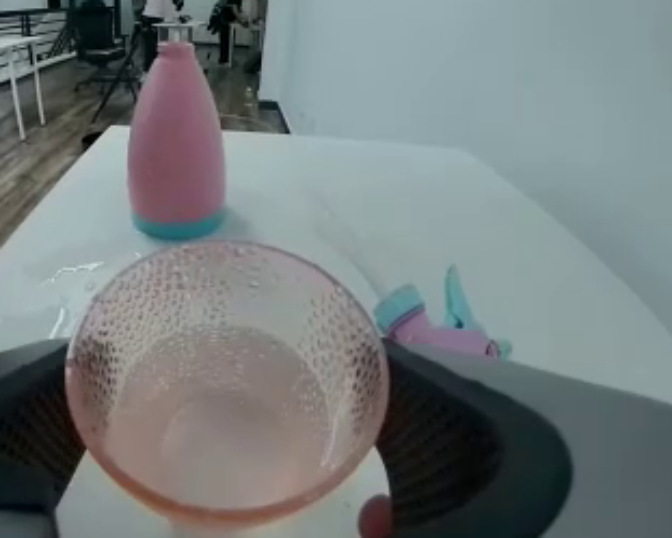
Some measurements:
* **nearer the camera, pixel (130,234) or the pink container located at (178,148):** the pink container located at (178,148)
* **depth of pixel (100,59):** 251.0 centimeters
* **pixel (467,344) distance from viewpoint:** 22.5 centimeters
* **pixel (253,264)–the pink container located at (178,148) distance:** 16.3 centimeters
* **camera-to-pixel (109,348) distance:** 6.7 centimeters
